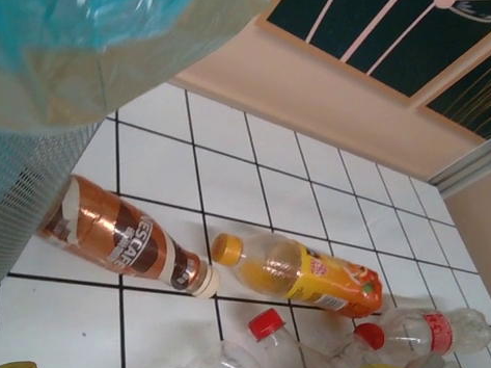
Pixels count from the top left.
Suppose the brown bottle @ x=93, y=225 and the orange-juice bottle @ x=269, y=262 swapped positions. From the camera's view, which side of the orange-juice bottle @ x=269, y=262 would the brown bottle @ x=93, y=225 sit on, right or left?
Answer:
Right.
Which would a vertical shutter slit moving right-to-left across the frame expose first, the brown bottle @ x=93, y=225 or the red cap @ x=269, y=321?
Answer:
The red cap.
